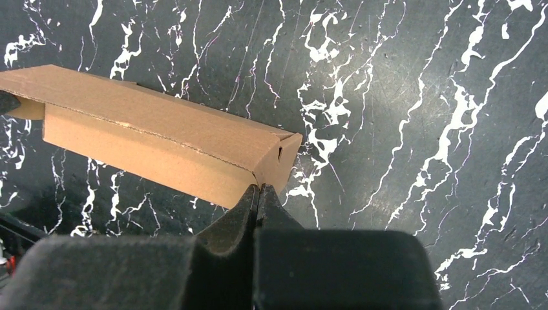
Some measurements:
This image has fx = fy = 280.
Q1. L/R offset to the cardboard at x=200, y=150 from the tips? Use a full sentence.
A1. The side offset from the fingertips to the cardboard works out to 3.2 centimeters to the left.

